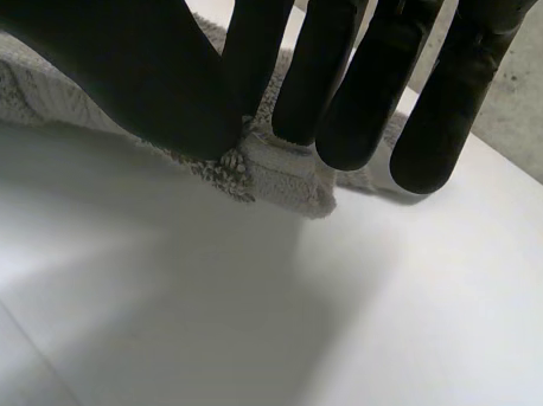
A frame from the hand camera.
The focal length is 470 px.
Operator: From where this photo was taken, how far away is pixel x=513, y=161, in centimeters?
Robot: Estimated at 54.3 cm.
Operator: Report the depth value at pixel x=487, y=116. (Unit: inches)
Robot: Estimated at 21.6 in.
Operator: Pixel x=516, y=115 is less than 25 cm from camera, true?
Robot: No
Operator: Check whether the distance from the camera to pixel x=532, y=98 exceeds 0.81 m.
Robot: No
